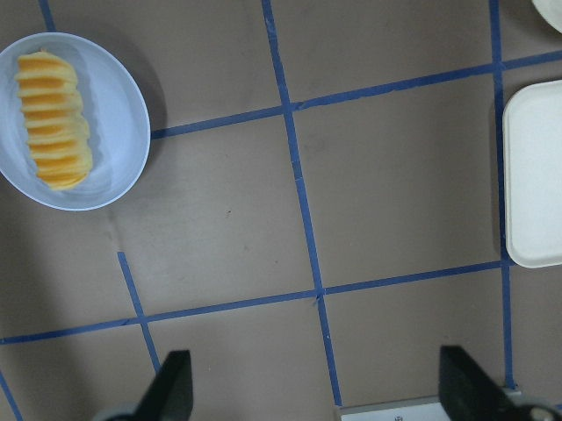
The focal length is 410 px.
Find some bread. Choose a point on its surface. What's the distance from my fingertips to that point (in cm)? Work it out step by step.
Where the fingertips would meet: pixel (313, 360), depth ≈ 16.0 cm
Bread: pixel (57, 127), depth ≈ 44.4 cm
Ahead = object depth − fingertip depth = 44.4 − 16.0 = 28.4 cm
Right of the fingertips ≈ -26.2 cm
Down from the fingertips ≈ -14.8 cm
Distance = √(ahead² + right² + down²) = √(28.4² + (-26.2)² + (-14.8)²) = 41.4 cm
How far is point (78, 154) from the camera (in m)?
0.460
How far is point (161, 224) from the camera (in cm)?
51.8
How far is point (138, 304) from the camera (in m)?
0.552
